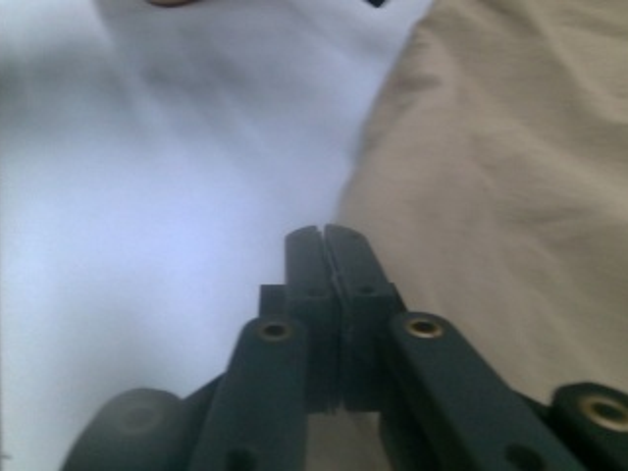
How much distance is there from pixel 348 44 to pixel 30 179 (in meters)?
0.195

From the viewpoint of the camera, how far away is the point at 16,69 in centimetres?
26.2

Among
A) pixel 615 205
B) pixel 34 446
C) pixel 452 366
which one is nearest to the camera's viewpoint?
pixel 452 366

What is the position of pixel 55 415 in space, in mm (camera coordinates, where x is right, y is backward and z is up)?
(-90, -142, -63)

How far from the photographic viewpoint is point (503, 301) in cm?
15.8

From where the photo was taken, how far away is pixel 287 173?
7.94 inches

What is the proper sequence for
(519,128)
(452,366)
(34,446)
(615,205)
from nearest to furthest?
(452,366)
(34,446)
(615,205)
(519,128)

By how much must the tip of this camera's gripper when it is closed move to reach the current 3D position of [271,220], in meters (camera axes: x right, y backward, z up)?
(-0.019, -0.074, 0.013)

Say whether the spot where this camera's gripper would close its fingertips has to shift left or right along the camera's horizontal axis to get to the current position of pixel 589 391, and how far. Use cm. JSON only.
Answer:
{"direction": "right", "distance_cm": 3.8}

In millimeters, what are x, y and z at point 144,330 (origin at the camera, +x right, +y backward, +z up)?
(-65, -159, -36)

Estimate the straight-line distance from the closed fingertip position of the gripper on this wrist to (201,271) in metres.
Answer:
0.077

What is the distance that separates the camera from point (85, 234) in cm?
18.6

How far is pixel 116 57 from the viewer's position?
26.4cm

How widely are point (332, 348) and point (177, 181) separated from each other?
0.147m

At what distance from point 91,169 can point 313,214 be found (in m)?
0.117

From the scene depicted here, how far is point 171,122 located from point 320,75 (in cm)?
8.8

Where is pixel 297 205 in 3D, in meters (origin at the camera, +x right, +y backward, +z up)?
(-0.008, -0.191, 0.014)

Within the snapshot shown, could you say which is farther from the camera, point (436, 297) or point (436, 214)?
point (436, 214)

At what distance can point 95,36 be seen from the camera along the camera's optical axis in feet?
0.916

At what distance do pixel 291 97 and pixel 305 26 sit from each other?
7.1 centimetres

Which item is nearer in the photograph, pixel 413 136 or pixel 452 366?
pixel 452 366

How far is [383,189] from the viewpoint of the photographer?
181 millimetres

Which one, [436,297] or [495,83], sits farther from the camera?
[495,83]

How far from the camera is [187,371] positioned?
0.490 feet

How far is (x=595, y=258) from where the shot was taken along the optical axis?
16.2 centimetres

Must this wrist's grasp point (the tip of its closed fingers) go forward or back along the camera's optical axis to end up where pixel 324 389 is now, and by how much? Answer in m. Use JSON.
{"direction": "back", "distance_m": 0.031}

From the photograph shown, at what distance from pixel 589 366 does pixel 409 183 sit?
90mm
